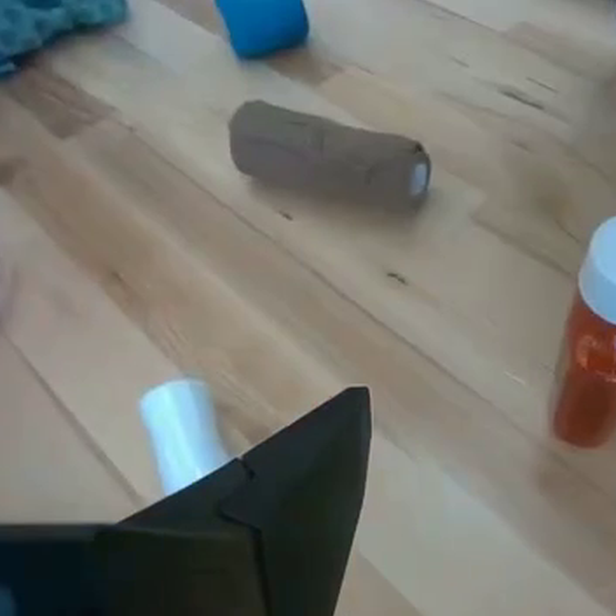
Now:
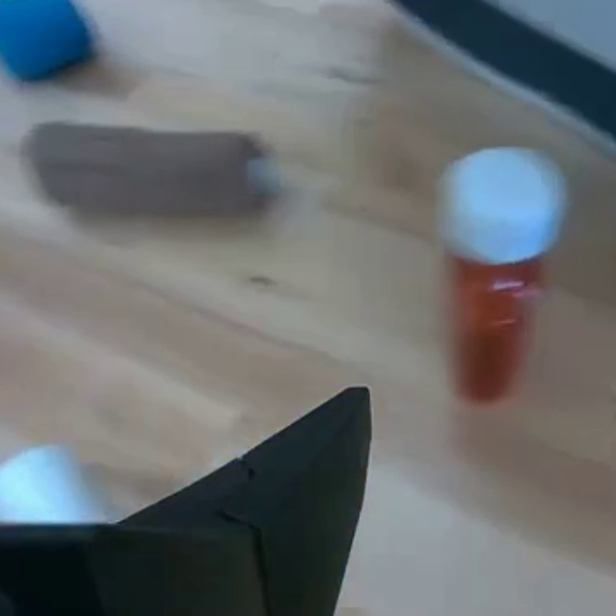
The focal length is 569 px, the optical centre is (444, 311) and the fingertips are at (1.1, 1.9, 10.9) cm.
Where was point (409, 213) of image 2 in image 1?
[555, 248]
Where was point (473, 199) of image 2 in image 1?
[606, 260]
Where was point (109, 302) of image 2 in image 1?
[267, 267]
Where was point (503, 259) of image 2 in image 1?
out of view
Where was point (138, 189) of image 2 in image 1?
[313, 173]
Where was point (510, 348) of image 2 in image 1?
[610, 403]
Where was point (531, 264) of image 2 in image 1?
out of view
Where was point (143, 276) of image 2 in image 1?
[299, 250]
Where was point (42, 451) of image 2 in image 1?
[191, 383]
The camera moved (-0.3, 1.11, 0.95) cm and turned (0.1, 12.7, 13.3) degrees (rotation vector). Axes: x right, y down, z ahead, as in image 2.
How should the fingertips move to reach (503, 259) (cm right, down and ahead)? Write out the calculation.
In image 1: out of view, so can't triangulate
Depth ≈ 16.0 cm
Right of the camera = (x − centre x) × depth ÷ focal length = (503 − 444) × 16.0 ÷ 569 = 1.7 cm
Down from the camera = (y − centre y) × depth ÷ focal length = (259 − 311) × 16.0 ÷ 569 = -1.5 cm
Offset = (right, down, depth) − fingertips = (1.7, -1.5, 16.0) − (1.1, 1.9, 10.9) = (0.6, -3.4, 5.1) cm
If I closed now, would that point be between the fingertips? no
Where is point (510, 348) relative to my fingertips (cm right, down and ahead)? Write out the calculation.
In image 1: (610, 403)
Lens distortion: small
With the camera's turn undone = (610, 403) rotated by (-0.1, -12.7, -13.3) degrees = (496, 375)
Parallax in y = 375 − 348 = 27 px
Pixels from centre = 375 − 311 = 64 px
Depth = (focal length × move down − pixels from centre × move ahead) ÷ parallax = (569 × 1.11 − 64 × 0.95) ÷ 27 = (631.59 − 60.8) ÷ 27 = 570.79 ÷ 27 = 21.1 cm
Right of the camera = (x − centre x) × depth ÷ focal length = (510 − 444) × 21.1 ÷ 569 = 2.4 cm
Down from the camera = (y − centre y) × depth ÷ focal length = (348 − 311) × 21.1 ÷ 569 = 1.4 cm
Offset = (right, down, depth) − fingertips = (2.4, 1.4, 21.1) − (1.1, 1.9, 10.9) = (1.3, -0.5, 10.2) cm
If I closed now, would that point be between the fingertips? no
